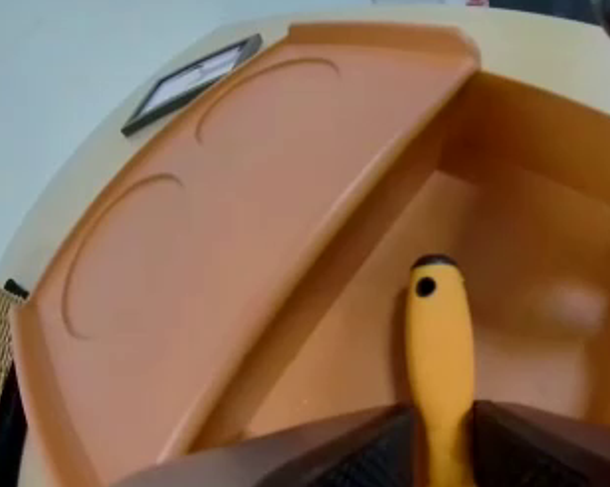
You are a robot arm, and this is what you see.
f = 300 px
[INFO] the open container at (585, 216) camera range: 10.9 centimetres
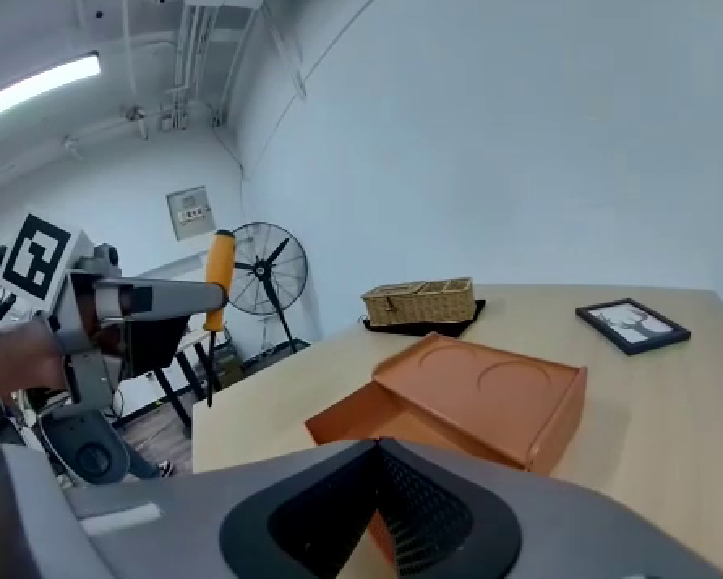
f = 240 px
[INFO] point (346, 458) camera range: 8.0 centimetres
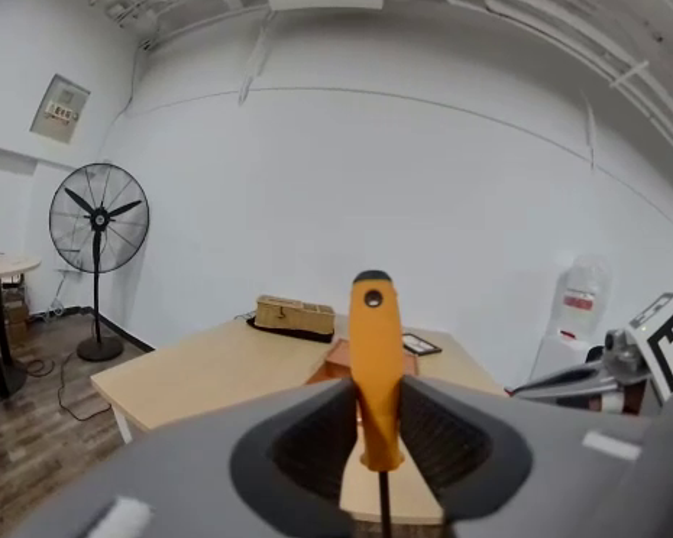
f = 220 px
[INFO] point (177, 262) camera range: 144.0 centimetres
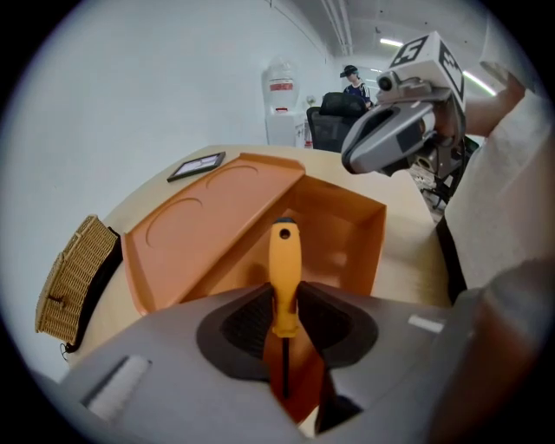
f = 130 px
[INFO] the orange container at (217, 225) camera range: 12.8 centimetres
